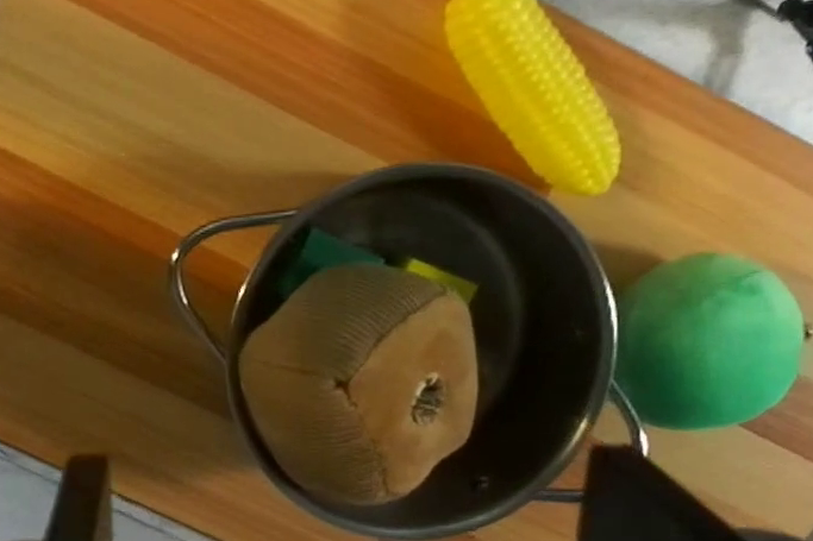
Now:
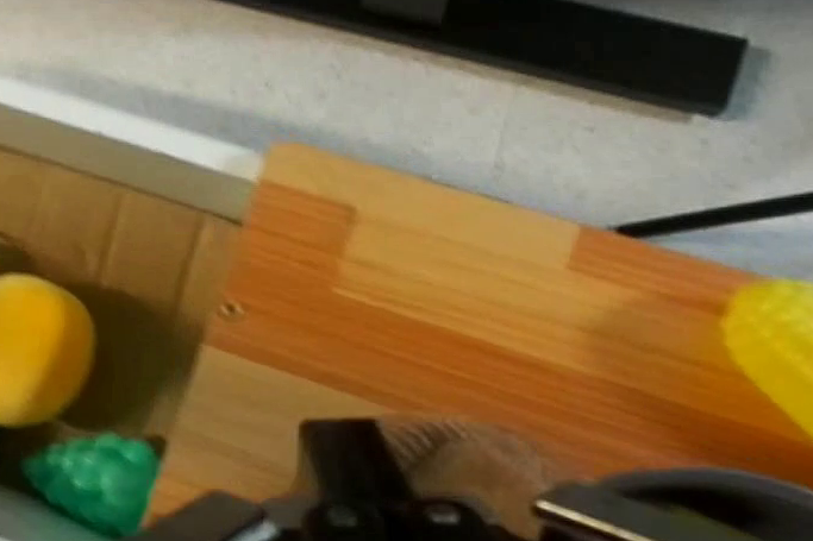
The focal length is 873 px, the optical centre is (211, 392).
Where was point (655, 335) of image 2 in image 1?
[396, 13]
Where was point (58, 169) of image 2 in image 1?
out of view
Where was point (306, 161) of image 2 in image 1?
out of view
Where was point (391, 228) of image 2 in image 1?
out of view
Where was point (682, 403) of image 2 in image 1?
[406, 77]
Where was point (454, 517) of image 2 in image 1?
on the gripper
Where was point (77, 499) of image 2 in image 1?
out of view
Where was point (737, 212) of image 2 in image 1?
out of view
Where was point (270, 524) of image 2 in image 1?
on the gripper
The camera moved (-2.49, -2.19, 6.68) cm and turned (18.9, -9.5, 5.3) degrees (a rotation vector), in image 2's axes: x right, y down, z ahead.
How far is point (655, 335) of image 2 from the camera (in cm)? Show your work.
In image 1: (396, 13)
Lens distortion: small
Without the rotation = (396, 13) rotated by (-18.9, 9.5, -5.3) degrees = (510, 292)
Disparity in x = 510 - 655 = -145 px
Pixels from centre = 510 - 211 = 299 px
Depth = (focal length · move right - pixels from centre · move ahead) / disparity = (873 · (-2.49) - 299 · 6.68) / (-145) = (-2173.77 - 1997.32) / (-145) = -4171.09 / (-145) = 28.8 cm
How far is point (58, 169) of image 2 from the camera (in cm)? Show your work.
In image 1: out of view, so can't triangulate
Depth ≈ 41.7 cm
